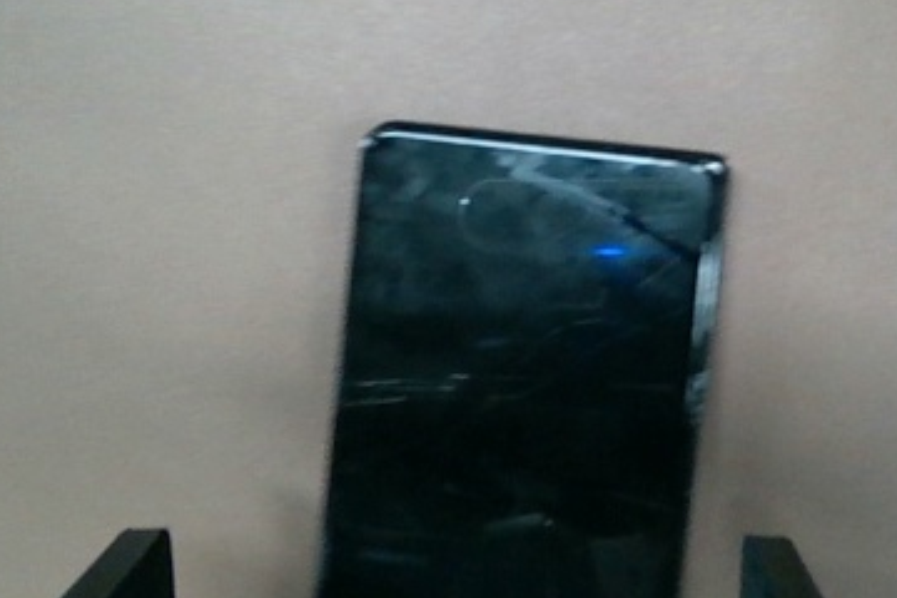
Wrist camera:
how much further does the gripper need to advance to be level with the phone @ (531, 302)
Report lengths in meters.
~0.028 meters
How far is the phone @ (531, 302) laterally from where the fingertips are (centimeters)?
1.2 centimeters right
